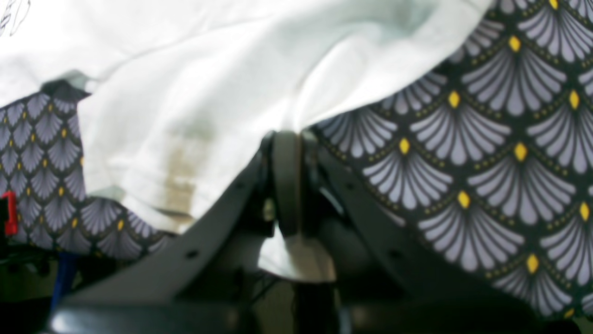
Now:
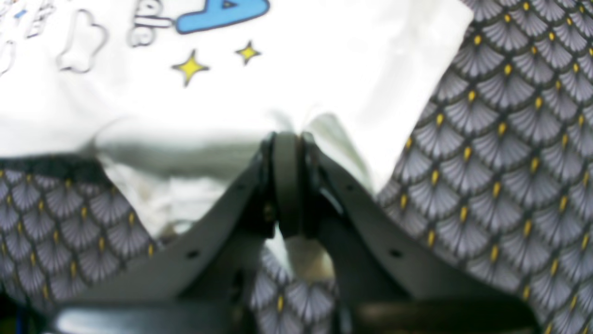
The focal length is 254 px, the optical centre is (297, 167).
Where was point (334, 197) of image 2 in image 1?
on the gripper
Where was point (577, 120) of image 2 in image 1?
out of view
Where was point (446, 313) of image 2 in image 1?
on the gripper
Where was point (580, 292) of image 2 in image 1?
out of view
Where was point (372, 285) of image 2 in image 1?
on the gripper
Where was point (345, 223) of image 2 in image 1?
on the gripper
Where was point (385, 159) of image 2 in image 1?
out of view
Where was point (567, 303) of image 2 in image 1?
out of view
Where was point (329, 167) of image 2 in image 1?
on the gripper
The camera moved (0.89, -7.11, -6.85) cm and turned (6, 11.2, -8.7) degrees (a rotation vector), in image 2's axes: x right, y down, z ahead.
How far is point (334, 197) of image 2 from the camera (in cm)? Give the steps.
Match in image 1: it moves with the camera, so can't triangulate
Depth by eye ≈ 7.9 cm
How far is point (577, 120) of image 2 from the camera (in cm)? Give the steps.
Match in image 1: out of view, so can't triangulate
Depth by eye ≈ 16.7 cm
